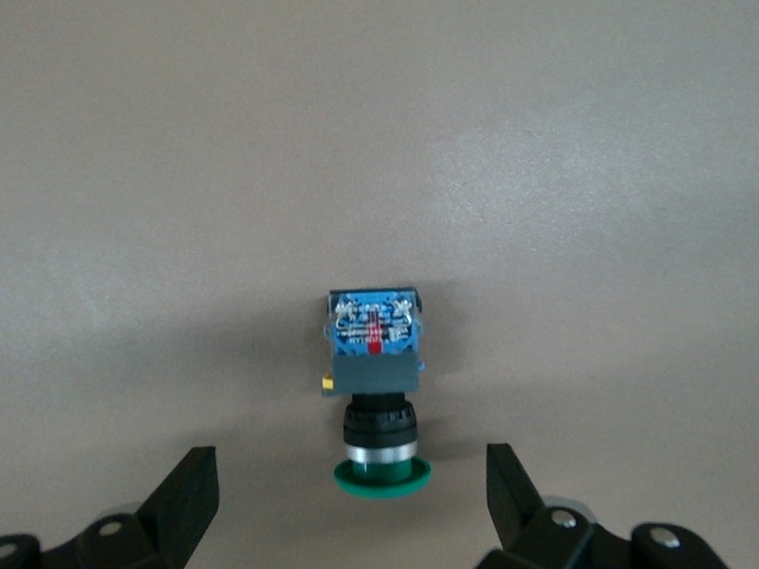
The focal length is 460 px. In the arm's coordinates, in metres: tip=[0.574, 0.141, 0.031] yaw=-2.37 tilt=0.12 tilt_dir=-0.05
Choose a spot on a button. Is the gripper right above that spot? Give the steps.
Button: at (376, 385)
Spot straight below the gripper: (355, 443)
Gap right in the picture ≈ 0.009 m
Gap up in the picture ≈ 0.022 m
Picture right, in the arm's axes = (cos(yaw), sin(yaw)) = (cos(-2.37), sin(-2.37)) = (-0.717, -0.697)
Picture up, in the arm's axes = (-sin(yaw), cos(yaw)) = (0.697, -0.717)
Move = gap right * picture right + gap up * picture up = 0.009 * (-0.717, -0.697) + 0.022 * (0.697, -0.717) = (0.009, -0.022) m
Target = tip + move = (0.574, 0.141) + (0.009, -0.022) = (0.583, 0.119) m
Distance to move = sqrt(0.009^2 + (-0.022)^2) = 0.024 m
Lined up (within 0.02 m)? 0.024 >= 0.02, so no
